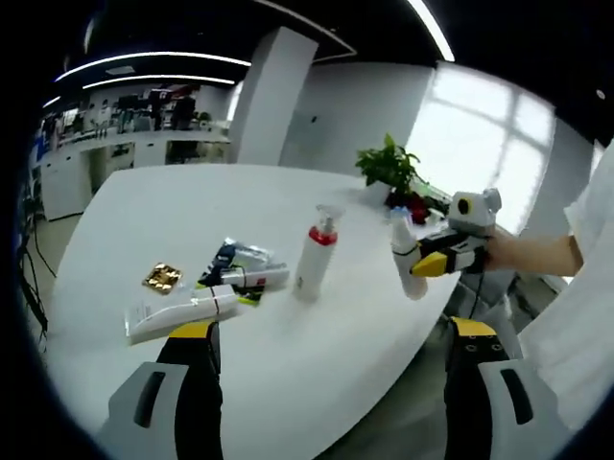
Which object, the surface at (x=310, y=198) or the surface at (x=436, y=302), has more distance to the camera?
The surface at (x=310, y=198).
How distant is the surface at (x=310, y=198) from the surface at (x=215, y=103)?
5.588 m.
Based on this photo, what's the distance between the surface at (x=197, y=240) and the surface at (x=267, y=149)?
2.678 m.
